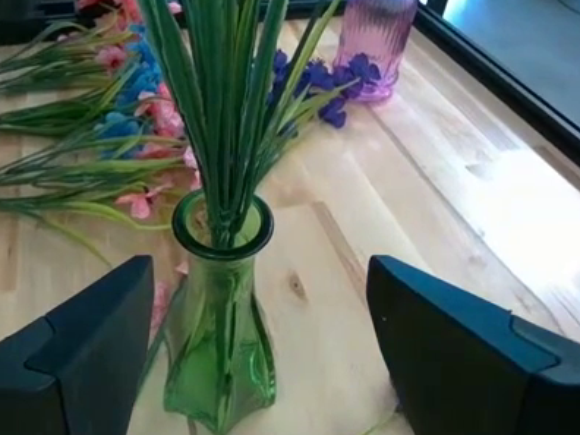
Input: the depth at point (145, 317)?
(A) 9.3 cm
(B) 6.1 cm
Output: A
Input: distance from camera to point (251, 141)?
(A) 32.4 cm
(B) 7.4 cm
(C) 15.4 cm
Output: C
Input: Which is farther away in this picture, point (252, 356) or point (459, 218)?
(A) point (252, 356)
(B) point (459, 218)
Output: B
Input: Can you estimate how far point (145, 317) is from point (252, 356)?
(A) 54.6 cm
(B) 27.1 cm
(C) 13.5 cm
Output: C
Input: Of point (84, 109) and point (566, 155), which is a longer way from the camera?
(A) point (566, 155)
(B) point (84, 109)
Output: A
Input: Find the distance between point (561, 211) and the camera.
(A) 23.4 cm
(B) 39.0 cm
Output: B
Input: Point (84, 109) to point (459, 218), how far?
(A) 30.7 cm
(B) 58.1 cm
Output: A
